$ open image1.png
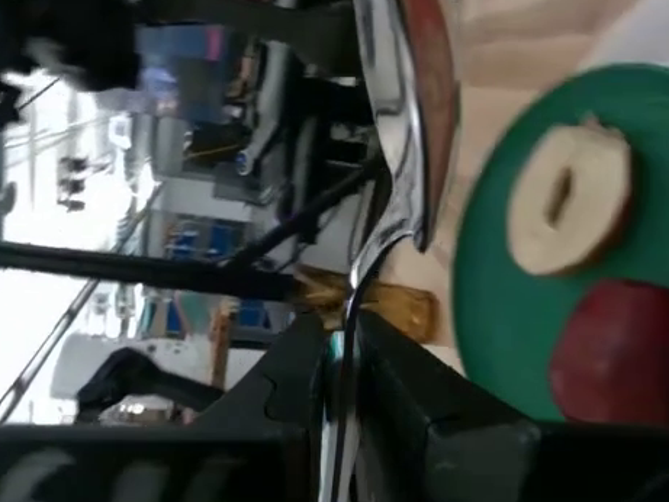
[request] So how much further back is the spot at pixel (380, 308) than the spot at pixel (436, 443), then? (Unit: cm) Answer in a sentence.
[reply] The spot at pixel (380, 308) is farther from the camera than the spot at pixel (436, 443) by 48.4 cm.
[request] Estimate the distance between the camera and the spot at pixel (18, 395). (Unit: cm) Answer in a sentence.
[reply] The spot at pixel (18, 395) sits 347.0 cm from the camera.
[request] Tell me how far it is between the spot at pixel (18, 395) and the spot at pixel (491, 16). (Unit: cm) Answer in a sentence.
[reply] The real-world distance between the spot at pixel (18, 395) and the spot at pixel (491, 16) is approximately 420.5 cm.
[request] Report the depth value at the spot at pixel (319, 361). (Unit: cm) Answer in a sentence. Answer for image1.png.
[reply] The spot at pixel (319, 361) lies at roughly 7.7 cm from the camera.
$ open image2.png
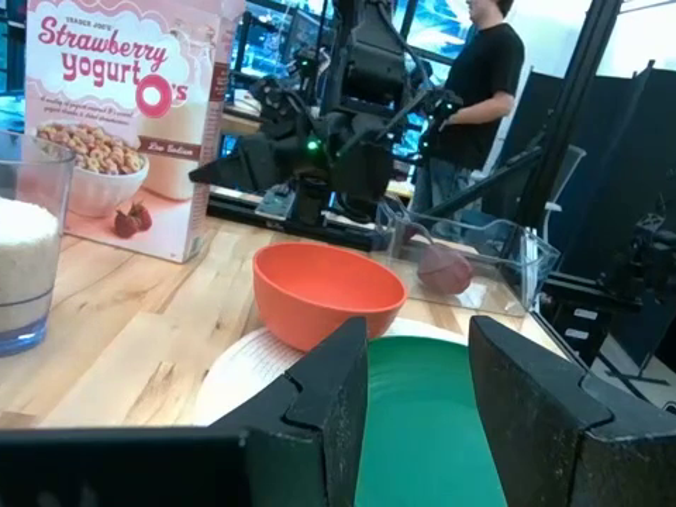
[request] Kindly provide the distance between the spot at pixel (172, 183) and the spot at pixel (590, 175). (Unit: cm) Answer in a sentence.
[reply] The spot at pixel (590, 175) lies at a distance from the spot at pixel (172, 183) of about 359.8 cm.
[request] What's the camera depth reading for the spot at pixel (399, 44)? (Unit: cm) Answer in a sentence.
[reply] The spot at pixel (399, 44) is at a depth of 49.3 cm.
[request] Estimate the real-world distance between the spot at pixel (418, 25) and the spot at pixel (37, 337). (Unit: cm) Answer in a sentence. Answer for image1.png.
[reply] As the crow flies, the spot at pixel (418, 25) to the spot at pixel (37, 337) is 437.5 cm.
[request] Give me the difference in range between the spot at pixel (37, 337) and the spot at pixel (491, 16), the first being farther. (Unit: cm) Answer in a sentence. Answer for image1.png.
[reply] Seen from the camera, the spot at pixel (37, 337) lies further off than the spot at pixel (491, 16) by about 309.9 cm.
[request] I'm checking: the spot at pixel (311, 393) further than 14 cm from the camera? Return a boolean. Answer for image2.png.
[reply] False
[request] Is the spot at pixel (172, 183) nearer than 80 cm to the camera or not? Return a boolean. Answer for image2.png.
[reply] True
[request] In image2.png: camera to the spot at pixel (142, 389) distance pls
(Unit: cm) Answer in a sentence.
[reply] The spot at pixel (142, 389) lies at roughly 35.7 cm from the camera.
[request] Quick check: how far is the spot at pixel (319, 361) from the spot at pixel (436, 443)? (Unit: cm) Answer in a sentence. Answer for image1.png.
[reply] The spot at pixel (436, 443) lies at a distance from the spot at pixel (319, 361) of about 2.3 cm.
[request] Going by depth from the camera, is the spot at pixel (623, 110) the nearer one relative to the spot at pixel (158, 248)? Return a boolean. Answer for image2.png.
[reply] False
